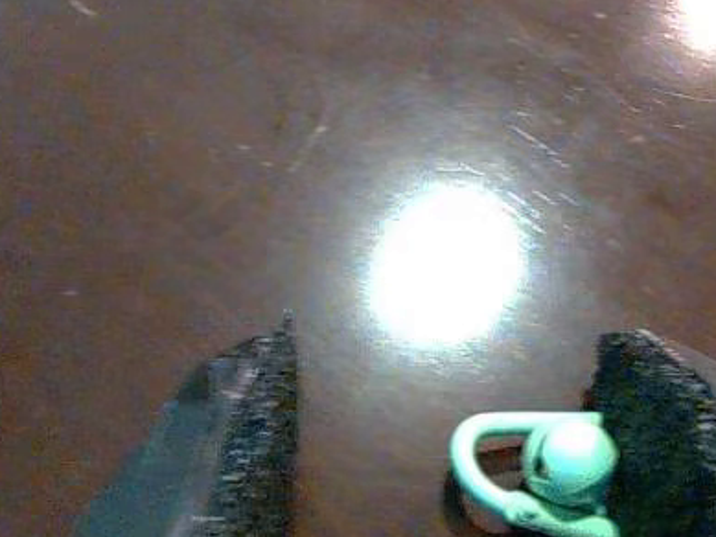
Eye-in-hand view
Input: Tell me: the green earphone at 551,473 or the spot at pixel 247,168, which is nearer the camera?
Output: The green earphone at 551,473
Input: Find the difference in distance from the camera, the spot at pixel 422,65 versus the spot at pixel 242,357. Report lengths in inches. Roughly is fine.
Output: 2 inches
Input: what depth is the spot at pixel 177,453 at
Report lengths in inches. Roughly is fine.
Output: 3 inches
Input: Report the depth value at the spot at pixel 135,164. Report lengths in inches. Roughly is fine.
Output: 5 inches
